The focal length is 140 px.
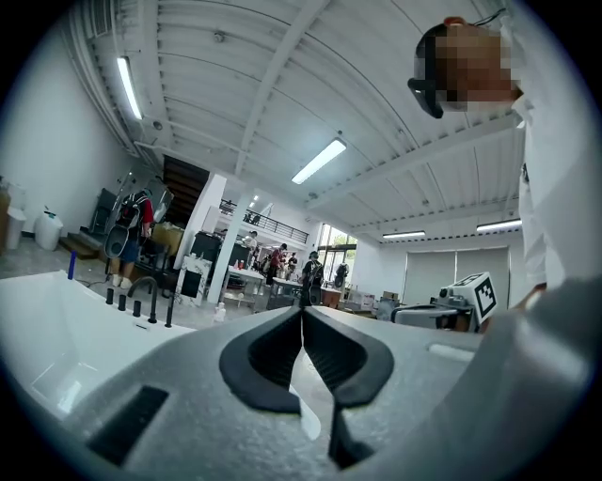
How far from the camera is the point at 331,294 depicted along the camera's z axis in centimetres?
365.0

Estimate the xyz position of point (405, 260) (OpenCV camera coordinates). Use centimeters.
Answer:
(356.5, 81.8, 417.0)

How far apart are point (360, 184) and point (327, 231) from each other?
3.508 metres

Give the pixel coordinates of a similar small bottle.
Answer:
(218, 313)

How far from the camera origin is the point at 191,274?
1985 mm

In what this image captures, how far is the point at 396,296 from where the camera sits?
13.388ft

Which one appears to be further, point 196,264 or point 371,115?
point 196,264

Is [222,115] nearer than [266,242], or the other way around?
[222,115]

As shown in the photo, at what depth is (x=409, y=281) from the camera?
13.199ft

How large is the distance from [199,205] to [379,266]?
226.83 inches

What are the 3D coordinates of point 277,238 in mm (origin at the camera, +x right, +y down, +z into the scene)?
(-861, 49, 5045)

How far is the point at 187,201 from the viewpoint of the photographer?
3436 mm

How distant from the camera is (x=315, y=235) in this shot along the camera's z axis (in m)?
5.420

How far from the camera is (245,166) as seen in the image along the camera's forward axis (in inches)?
110.65

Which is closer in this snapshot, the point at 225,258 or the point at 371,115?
the point at 371,115

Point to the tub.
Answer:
(38, 320)

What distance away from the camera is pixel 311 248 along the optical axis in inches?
210.54

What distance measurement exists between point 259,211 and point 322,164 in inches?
150.82

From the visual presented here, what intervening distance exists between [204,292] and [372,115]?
409.6 centimetres
